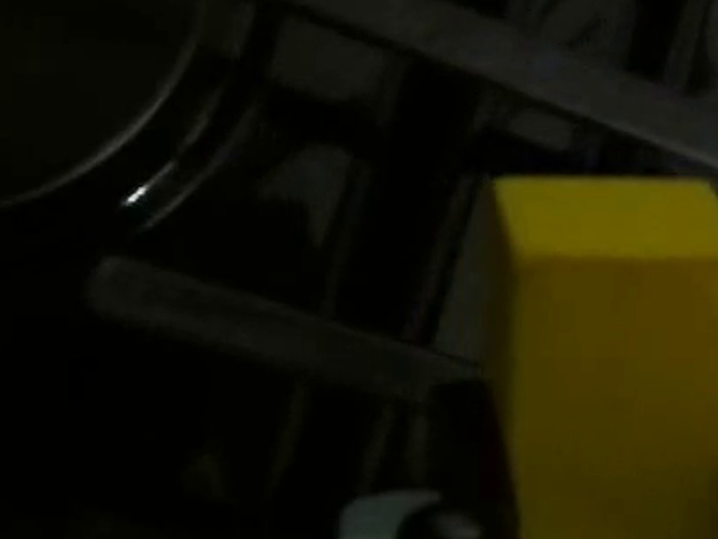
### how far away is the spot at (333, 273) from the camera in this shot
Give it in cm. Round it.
about 23 cm

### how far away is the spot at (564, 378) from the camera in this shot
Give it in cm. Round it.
about 15 cm

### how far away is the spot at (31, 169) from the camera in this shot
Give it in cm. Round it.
about 22 cm

